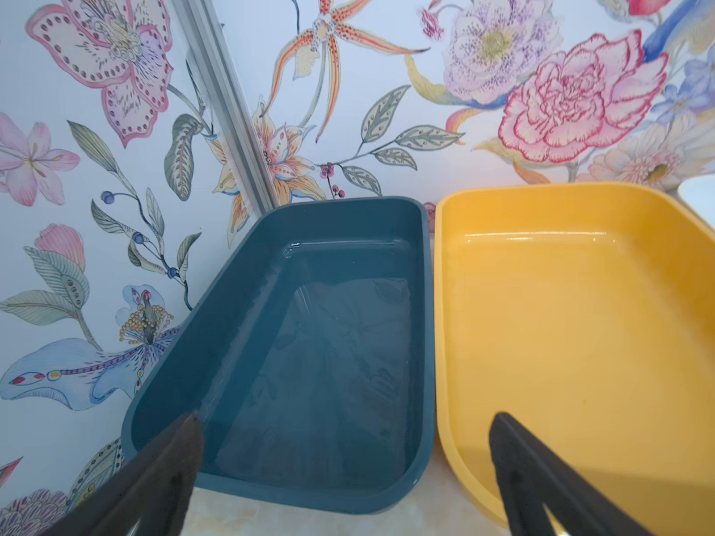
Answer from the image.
does the blue tray at 316,361 sit closer to the lens than the back wall at 433,116 does
Answer:
Yes.
Which of the two, the spot at pixel 364,165 or the yellow tray at 595,333, is further from the camera?
Answer:
spot at pixel 364,165
closest to cam between the spot at pixel 477,308 and the spot at pixel 497,199?
Answer:
spot at pixel 477,308
Check: the spot at pixel 434,351 nearer than 400 mm to camera?
Answer:
Yes.
